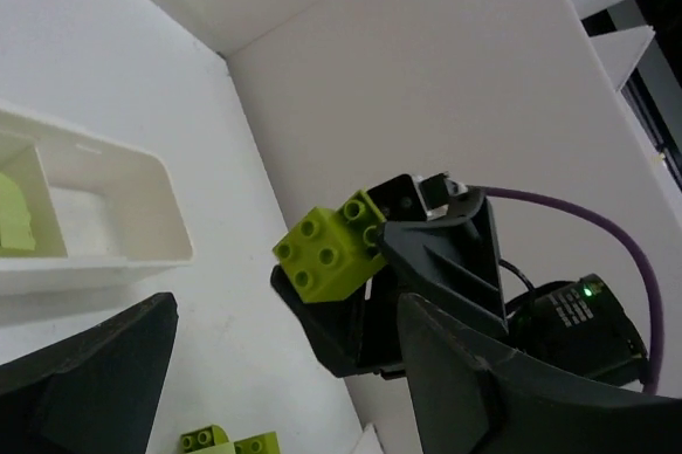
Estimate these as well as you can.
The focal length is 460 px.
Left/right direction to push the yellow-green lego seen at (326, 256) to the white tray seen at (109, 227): left.
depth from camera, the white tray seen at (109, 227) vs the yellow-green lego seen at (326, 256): farther
